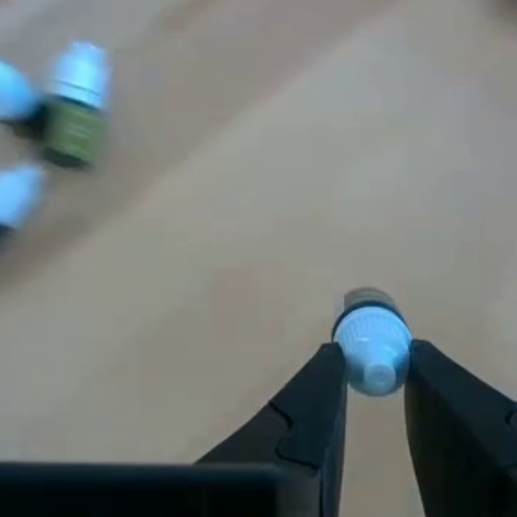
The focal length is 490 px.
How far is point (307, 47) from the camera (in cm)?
21.7
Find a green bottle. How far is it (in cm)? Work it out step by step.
Position in the image: (82, 73)
Opposite edges: (71, 165), (82, 43)
Size in the image = sqrt((82 - 71)**2 + (165 - 43)**2) = 122 px
True size ~ 4.9 cm
Depth = focal length * true size / size in the image = 490 * 4.9 / 122 = 19.7 cm
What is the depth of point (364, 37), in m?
0.22
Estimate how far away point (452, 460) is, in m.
0.07
